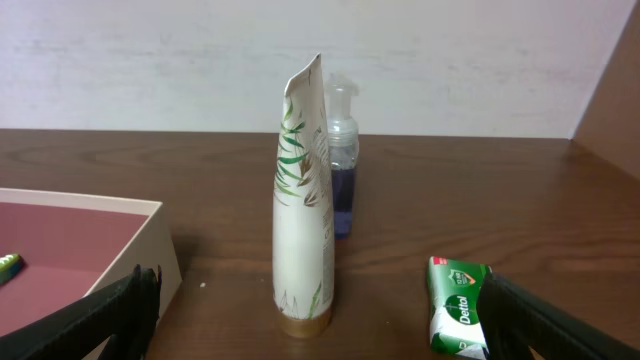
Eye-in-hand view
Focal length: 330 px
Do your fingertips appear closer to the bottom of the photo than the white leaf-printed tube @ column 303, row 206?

Yes

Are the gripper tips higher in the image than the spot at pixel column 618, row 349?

Yes

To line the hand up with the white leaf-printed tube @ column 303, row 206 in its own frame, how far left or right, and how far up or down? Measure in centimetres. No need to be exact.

Left: 1 centimetre and down: 3 centimetres

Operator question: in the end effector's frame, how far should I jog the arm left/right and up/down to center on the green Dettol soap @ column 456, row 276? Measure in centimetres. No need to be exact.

Right: 12 centimetres, down: 13 centimetres

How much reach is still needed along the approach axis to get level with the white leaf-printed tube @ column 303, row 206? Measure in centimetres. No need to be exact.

10 centimetres

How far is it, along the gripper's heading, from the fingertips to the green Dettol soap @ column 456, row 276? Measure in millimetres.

157 millimetres

